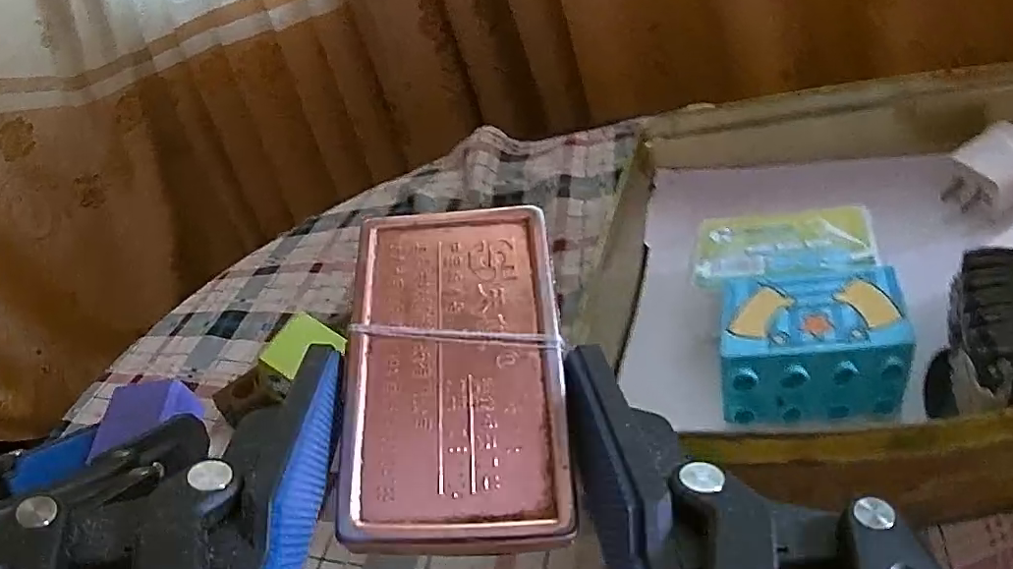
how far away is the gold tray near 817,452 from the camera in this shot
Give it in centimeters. Approximately 11.6 cm.
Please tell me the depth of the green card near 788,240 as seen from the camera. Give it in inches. Approximately 8.0 in.
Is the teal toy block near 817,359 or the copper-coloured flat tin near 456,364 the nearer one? The copper-coloured flat tin.
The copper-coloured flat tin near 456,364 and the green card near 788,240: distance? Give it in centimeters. Approximately 15.8 cm.
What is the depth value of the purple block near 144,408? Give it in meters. Approximately 0.188 m.
